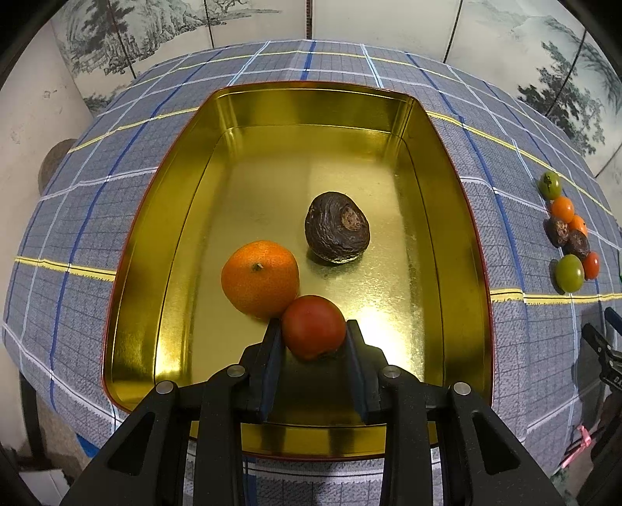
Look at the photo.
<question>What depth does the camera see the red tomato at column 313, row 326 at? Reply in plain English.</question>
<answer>The camera depth at the red tomato at column 313, row 326 is 10.1 centimeters.</answer>
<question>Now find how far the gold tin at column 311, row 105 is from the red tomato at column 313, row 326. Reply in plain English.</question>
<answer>Measured point to point, the red tomato at column 313, row 326 and the gold tin at column 311, row 105 are 18.3 centimeters apart.</answer>
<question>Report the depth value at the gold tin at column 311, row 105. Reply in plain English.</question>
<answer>Looking through the camera, the gold tin at column 311, row 105 is about 17.7 centimeters away.</answer>
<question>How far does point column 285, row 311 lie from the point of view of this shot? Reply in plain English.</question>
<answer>The distance from the camera to point column 285, row 311 is 11.4 centimeters.</answer>
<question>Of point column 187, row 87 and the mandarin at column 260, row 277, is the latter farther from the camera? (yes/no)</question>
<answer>No.</answer>
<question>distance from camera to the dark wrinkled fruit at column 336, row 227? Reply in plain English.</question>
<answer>The distance from the camera to the dark wrinkled fruit at column 336, row 227 is 12.3 centimeters.</answer>
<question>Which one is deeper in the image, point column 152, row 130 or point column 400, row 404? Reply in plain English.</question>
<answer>Of point column 400, row 404 and point column 152, row 130, the more distant from the viewpoint is point column 152, row 130.</answer>
